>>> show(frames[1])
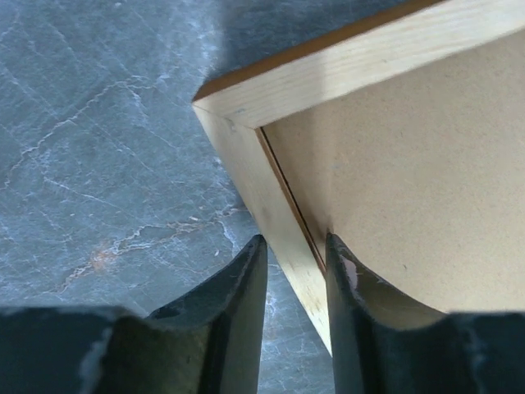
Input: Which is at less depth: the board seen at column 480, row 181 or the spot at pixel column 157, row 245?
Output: board seen at column 480, row 181
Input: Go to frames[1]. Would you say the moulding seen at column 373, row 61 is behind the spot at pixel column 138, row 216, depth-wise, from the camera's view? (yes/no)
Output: no
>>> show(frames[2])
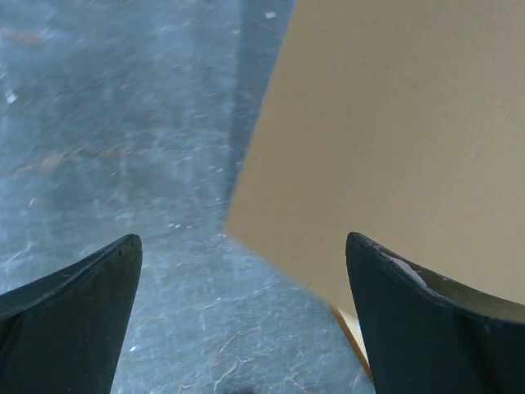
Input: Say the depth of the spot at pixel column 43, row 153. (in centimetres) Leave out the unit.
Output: 28.9
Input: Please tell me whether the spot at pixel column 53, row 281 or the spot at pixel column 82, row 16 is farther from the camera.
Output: spot at pixel column 82, row 16
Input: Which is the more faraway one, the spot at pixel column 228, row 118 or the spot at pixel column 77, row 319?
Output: spot at pixel column 228, row 118
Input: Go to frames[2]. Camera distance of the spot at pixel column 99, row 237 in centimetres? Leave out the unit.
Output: 32.2
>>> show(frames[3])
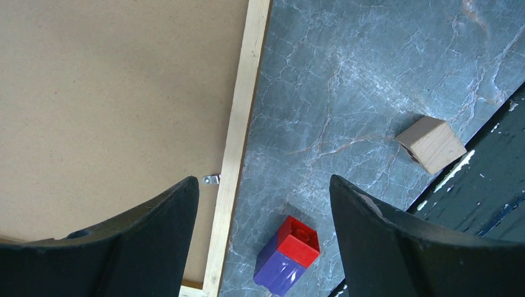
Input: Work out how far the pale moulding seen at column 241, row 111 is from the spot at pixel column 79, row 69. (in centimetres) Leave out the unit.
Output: 14.7
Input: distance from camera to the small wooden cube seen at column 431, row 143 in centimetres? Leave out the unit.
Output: 19.3
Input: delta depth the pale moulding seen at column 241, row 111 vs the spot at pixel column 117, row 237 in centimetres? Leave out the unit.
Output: 14.2
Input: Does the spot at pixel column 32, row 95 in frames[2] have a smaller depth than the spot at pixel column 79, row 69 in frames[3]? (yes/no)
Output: no
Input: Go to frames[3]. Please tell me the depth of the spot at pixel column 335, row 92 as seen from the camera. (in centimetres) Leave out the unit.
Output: 21.7
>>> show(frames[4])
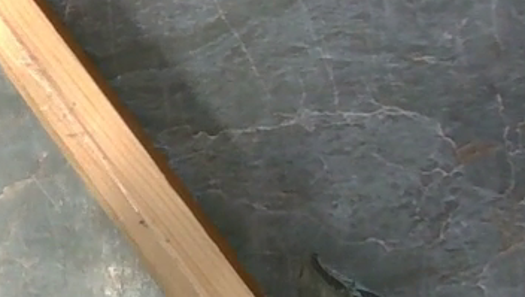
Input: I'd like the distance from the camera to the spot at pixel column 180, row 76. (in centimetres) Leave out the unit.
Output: 17.1
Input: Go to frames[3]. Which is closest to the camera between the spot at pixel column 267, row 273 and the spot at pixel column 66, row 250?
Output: spot at pixel column 66, row 250
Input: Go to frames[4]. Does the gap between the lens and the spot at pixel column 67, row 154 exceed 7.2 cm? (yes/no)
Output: yes
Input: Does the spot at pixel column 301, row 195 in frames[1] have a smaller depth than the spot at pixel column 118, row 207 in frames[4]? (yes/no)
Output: yes
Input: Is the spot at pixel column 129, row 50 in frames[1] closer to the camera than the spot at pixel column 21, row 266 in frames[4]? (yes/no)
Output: yes
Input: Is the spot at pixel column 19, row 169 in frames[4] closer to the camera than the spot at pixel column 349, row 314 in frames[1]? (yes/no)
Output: no
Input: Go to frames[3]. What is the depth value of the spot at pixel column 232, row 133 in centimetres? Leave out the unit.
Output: 21.8
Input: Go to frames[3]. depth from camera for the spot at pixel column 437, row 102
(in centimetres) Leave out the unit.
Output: 21.3
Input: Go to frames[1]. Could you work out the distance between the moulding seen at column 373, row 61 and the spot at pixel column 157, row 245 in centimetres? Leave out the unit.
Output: 12.3
